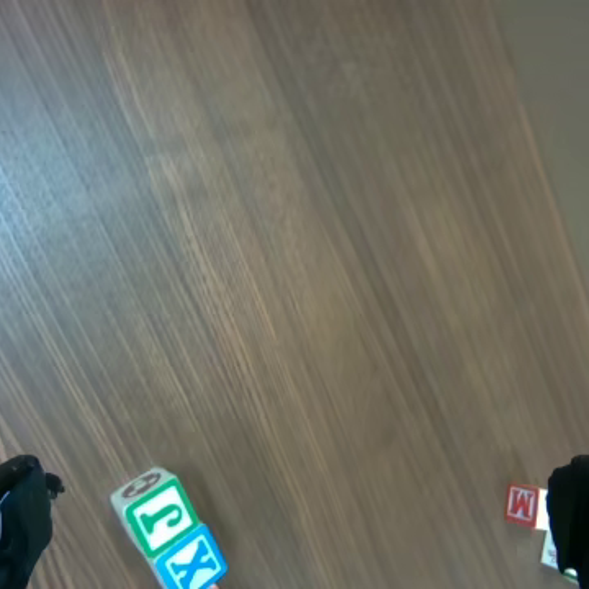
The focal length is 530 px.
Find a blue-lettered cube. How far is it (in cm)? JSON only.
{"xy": [193, 550], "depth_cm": 26.6}
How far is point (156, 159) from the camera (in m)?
0.308
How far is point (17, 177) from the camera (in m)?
0.268
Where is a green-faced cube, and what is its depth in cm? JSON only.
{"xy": [149, 501], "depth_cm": 25.7}
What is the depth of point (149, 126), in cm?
30.9
